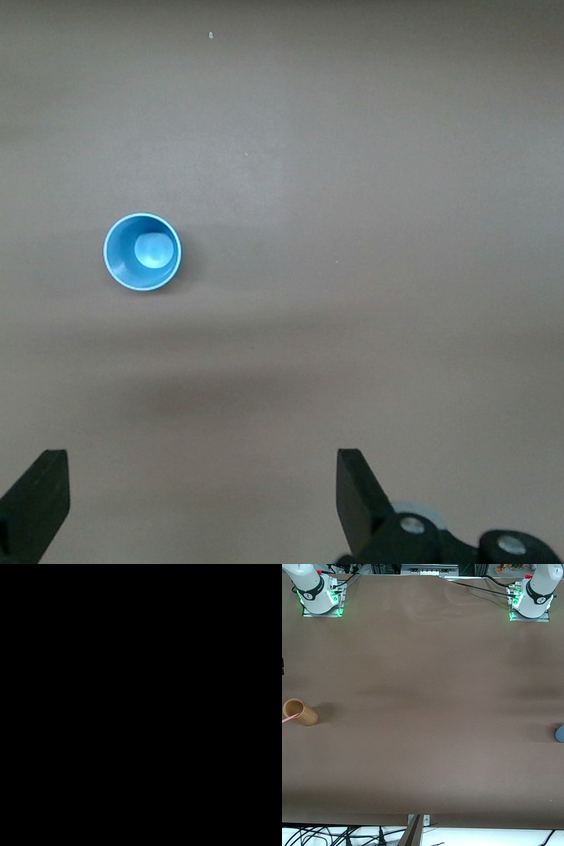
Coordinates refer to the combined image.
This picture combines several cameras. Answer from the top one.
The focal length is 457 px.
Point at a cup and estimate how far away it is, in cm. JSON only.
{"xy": [142, 252], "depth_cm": 55.5}
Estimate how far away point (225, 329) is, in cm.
58.6
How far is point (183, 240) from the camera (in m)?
0.57
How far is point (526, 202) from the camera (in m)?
0.58
